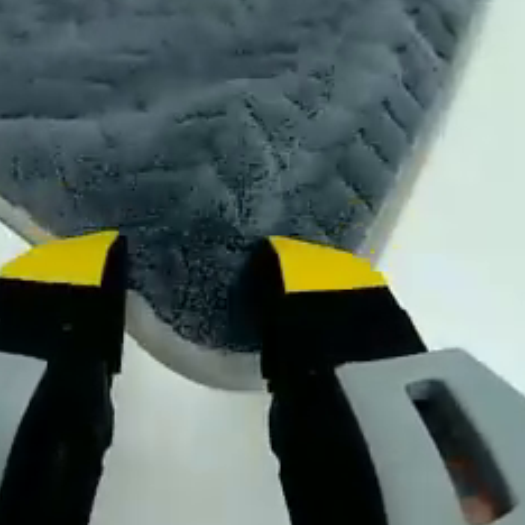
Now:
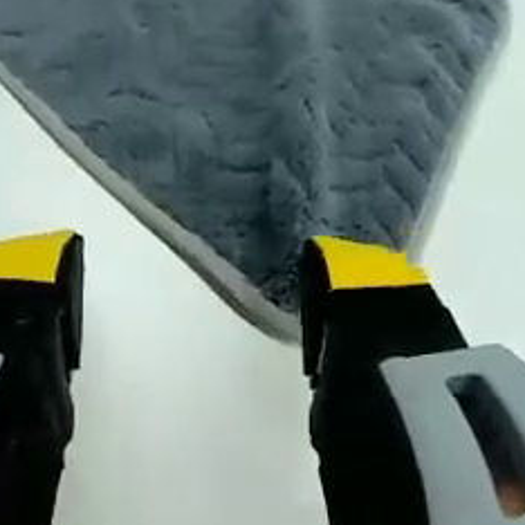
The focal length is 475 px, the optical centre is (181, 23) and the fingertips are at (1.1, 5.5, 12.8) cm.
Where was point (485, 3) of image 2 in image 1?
out of view
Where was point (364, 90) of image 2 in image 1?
[329, 68]
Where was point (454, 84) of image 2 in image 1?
[433, 52]
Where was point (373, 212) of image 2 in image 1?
[318, 215]
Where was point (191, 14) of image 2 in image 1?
[118, 4]
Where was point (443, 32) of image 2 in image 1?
out of view
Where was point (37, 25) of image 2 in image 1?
out of view
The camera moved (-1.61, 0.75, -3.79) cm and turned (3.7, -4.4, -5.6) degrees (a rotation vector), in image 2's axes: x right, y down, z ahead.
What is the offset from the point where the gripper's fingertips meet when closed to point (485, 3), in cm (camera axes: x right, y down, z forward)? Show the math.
Match in image 1: out of view, so can't triangulate
Depth by eye ≈ 28.4 cm
Right of the camera ≈ 21.3 cm
Down from the camera ≈ -1.4 cm
From the fingertips = (right, down, depth) − fingertips = (21.3, -1.4, 28.4) − (1.1, 5.5, 12.8) = (20.2, -6.9, 15.6) cm
Is that point where the fingertips would close? no
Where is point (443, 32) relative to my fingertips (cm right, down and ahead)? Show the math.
Match in image 1: out of view, so can't triangulate
Depth by eye ≈ 24.9 cm
Right of the camera ≈ 15.3 cm
Down from the camera ≈ 0.5 cm
From the fingertips = (right, down, depth) − fingertips = (15.3, 0.5, 24.9) − (1.1, 5.5, 12.8) = (14.2, -5.0, 12.1) cm
Is that point where the fingertips would close? no
